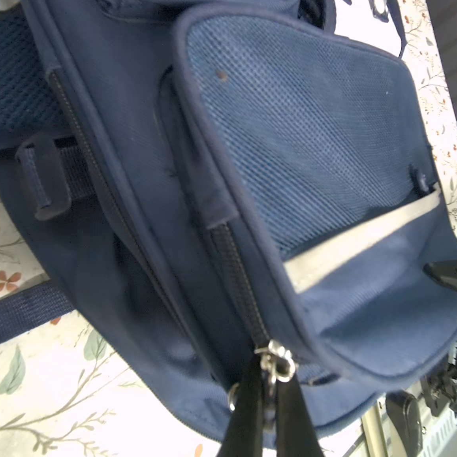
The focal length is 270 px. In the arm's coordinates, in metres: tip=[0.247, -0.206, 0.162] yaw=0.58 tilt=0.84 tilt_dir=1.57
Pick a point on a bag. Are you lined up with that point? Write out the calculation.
Bag: pixel (228, 212)
Going straight down, the gripper lands at: (168, 320)
Gap right in the picture: about -0.022 m (measured in the arm's xy plane; from this camera angle, the point appears right of the landing spot)
Gap up in the picture: about 0.048 m
Picture right, in the arm's axes = (cos(yaw), sin(yaw)) = (cos(0.58), sin(0.58)) = (0.836, 0.548)
Picture up, in the arm's axes = (-sin(yaw), cos(yaw)) = (-0.548, 0.836)
Move = gap right * picture right + gap up * picture up = -0.022 * (0.836, 0.548) + 0.048 * (-0.548, 0.836) = (-0.045, 0.028) m
Target = tip + move = (0.247, -0.206) + (-0.045, 0.028) = (0.202, -0.178) m
Distance to move = sqrt((-0.045)^2 + 0.028^2) = 0.053 m
Lined up (within 0.02 m)? 0.053 >= 0.02, so no
